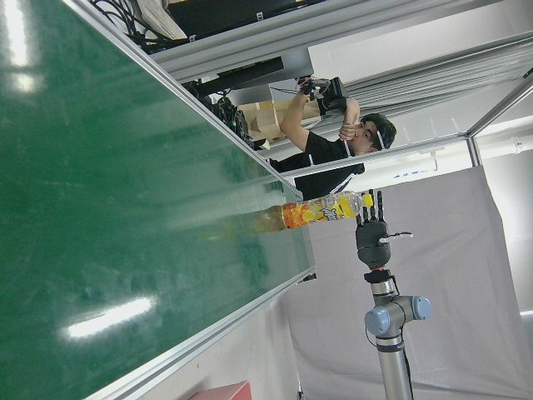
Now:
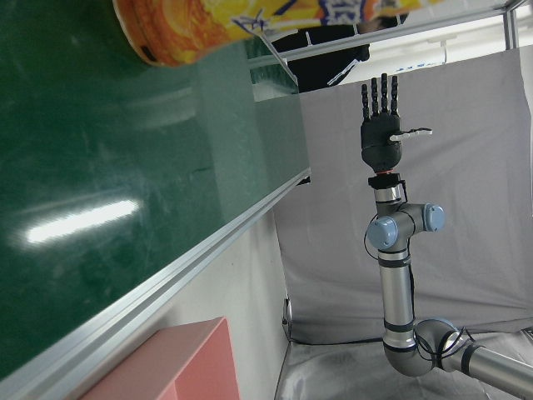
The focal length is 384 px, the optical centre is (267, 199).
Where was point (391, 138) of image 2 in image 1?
[380, 240]
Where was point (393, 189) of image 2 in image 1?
[386, 283]
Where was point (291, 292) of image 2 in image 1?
[304, 384]
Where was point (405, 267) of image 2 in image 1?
[400, 352]
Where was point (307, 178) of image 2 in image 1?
[313, 275]
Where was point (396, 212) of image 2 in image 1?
[389, 303]
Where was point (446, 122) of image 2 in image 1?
[430, 225]
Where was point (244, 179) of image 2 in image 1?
[263, 273]
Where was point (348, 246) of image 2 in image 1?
[354, 338]
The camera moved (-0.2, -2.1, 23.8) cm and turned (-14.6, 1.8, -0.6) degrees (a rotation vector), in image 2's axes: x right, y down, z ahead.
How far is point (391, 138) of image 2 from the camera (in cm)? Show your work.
In image 1: (380, 240)
Lens distortion: small
Corrected for the turn = (380, 240) rotated by (14.6, -1.8, 0.6) degrees = (368, 143)
Disparity in x = 368 − 391 = -23 px
Pixels from centre = 368 − 267 = 101 px
Depth = (focal length × move right − pixels from centre × move ahead) ÷ disparity = (384 × (-0.2) − 101 × 23.8) ÷ (-23) = (-76.8 − 2403.8) ÷ (-23) = -2480.6 ÷ (-23) = 107.9 cm
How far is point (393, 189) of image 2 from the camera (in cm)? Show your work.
In image 1: (386, 283)
Lens distortion: small
Corrected for the turn = (386, 283) rotated by (14.6, -1.8, 0.6) degrees = (370, 185)
Disparity in x = 370 − 393 = -23 px
Pixels from centre = 370 − 267 = 103 px
Depth = (focal length × move right − pixels from centre × move ahead) ÷ disparity = (384 × (-0.2) − 103 × 23.8) ÷ (-23) = (-76.8 − 2451.4) ÷ (-23) = -2528.2 ÷ (-23) = 109.9 cm
